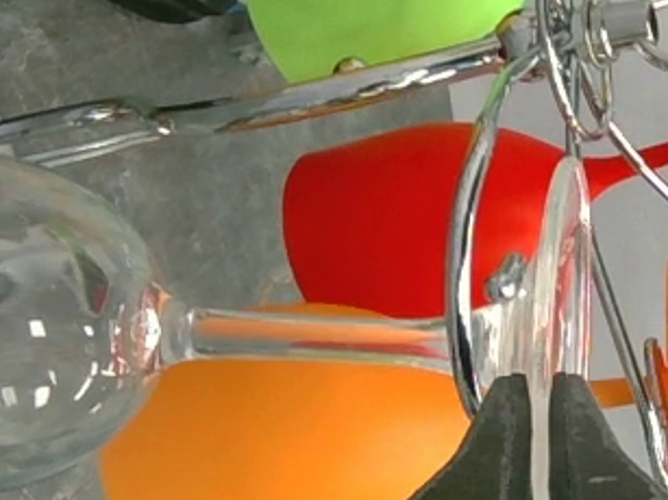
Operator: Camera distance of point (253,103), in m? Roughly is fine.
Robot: 0.26
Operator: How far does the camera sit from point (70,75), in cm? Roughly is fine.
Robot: 53
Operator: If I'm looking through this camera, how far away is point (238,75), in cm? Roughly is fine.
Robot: 63
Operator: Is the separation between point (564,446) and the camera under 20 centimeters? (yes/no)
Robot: Yes.
